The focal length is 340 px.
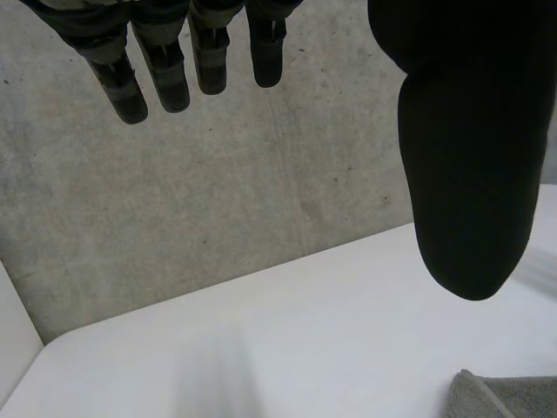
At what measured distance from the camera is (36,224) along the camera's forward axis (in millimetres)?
627

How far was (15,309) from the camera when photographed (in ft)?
2.014

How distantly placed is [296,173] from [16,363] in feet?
1.999

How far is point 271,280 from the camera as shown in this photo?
709mm

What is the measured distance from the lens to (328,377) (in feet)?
1.409

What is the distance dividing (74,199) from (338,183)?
0.529 meters

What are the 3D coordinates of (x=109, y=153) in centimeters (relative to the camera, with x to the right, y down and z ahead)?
(-31.5, -10.8, 62.9)

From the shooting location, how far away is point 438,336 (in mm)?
441

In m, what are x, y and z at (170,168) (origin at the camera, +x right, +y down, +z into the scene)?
(-0.212, -0.084, 0.663)

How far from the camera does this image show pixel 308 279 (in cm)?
67.4

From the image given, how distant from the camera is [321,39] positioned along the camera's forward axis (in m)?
0.676

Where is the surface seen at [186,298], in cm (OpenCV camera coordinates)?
(-19.2, 17.9, 70.8)

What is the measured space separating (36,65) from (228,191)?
389 millimetres

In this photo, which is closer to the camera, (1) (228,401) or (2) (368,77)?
(1) (228,401)

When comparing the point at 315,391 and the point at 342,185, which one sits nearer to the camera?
the point at 315,391

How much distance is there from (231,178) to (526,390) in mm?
555

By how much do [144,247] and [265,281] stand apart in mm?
253

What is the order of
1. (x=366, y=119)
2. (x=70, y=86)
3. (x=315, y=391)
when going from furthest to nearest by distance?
1. (x=366, y=119)
2. (x=70, y=86)
3. (x=315, y=391)

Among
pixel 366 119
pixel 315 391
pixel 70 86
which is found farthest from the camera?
pixel 366 119

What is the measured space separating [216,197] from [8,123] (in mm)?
377

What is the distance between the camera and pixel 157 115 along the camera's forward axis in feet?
2.083

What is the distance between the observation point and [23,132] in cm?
59.0

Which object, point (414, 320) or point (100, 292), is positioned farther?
point (100, 292)
